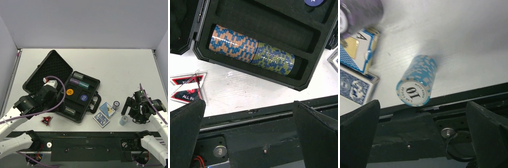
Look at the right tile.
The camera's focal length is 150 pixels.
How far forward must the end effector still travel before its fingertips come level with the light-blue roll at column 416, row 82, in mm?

24 millimetres.

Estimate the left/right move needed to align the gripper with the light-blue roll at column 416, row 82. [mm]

Left: 6 millimetres.

